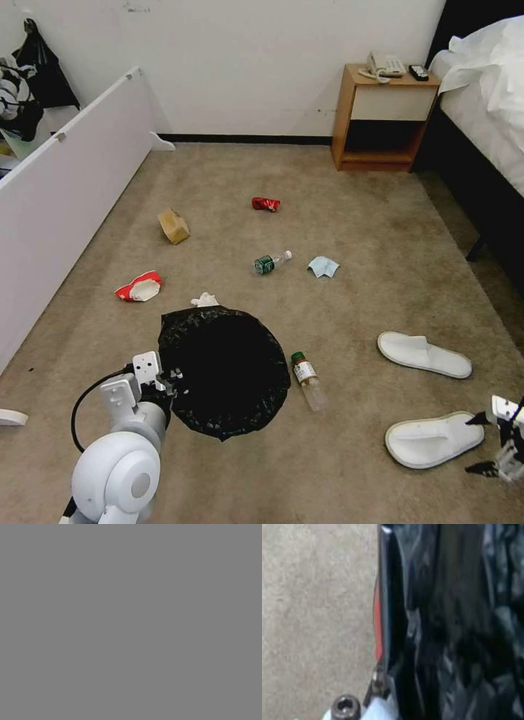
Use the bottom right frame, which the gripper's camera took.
depth to the crinkled black liner at (491,567): 6.4 cm
pixel (321,585) distance from lens: 45.2 cm
pixel (316,626) to the crinkled black liner at (491,567) dist: 38.6 cm
